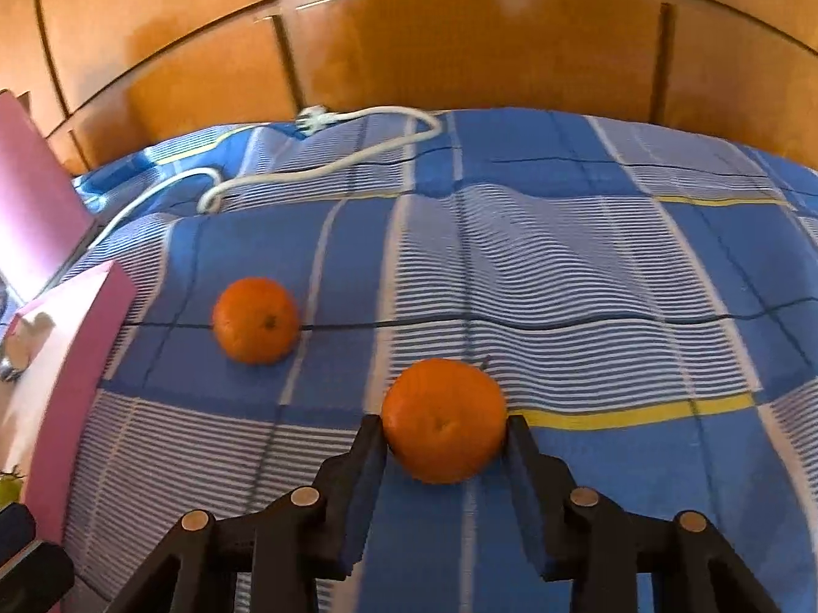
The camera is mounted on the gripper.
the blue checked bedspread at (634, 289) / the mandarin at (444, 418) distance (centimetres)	12.5
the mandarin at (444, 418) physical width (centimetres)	3.7
